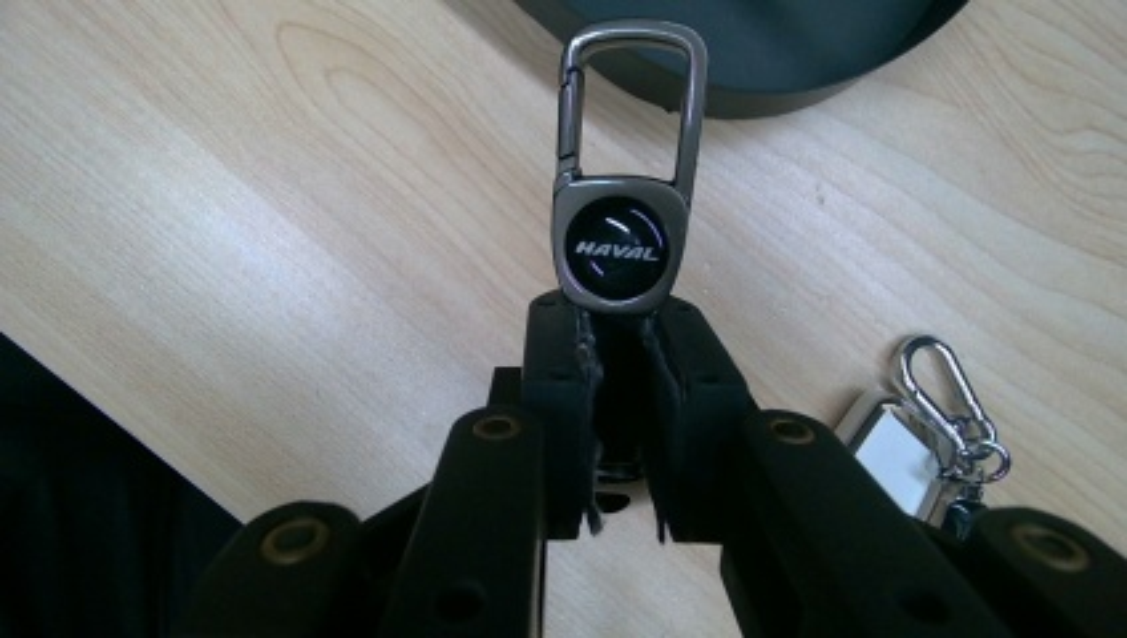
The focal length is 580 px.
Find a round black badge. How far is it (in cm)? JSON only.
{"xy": [615, 245], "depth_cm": 7.9}
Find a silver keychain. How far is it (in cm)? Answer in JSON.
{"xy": [928, 450], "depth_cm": 19.0}
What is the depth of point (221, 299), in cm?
19.3
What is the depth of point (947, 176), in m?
0.195
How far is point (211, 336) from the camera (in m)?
0.194
